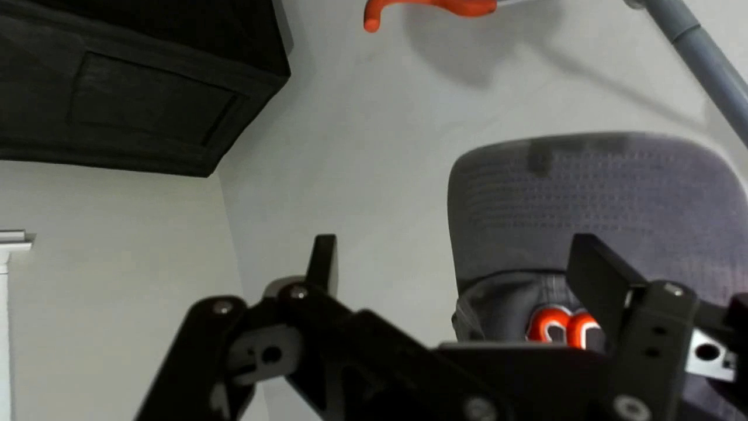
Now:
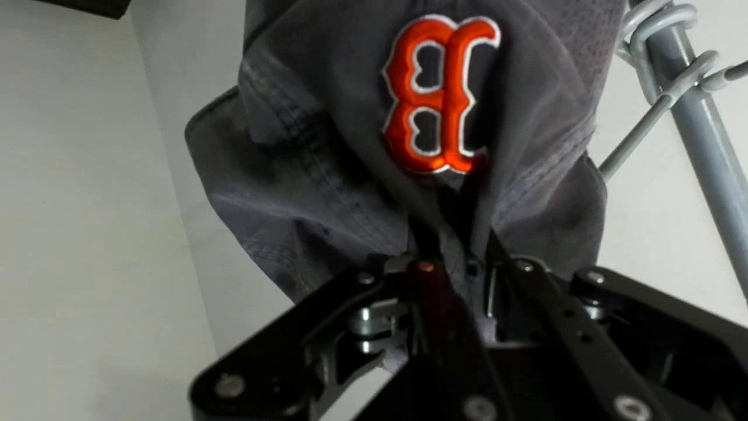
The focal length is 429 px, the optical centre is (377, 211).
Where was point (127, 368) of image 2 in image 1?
out of view
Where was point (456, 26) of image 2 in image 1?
moved
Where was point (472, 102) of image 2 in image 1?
out of view
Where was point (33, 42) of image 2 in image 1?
[135, 206]
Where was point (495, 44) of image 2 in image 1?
out of view
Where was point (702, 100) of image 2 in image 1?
out of view
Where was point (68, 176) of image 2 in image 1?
[155, 332]
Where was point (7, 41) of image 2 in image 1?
[114, 207]
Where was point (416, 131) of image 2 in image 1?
out of view
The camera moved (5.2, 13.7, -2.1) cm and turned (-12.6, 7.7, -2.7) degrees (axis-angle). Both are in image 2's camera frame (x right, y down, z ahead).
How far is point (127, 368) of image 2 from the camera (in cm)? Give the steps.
In image 1: out of view, so can't triangulate
Depth ≈ 110.9 cm
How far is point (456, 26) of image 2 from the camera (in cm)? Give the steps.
In image 1: it moved, so can't triangulate
Depth ≈ 12.1 cm
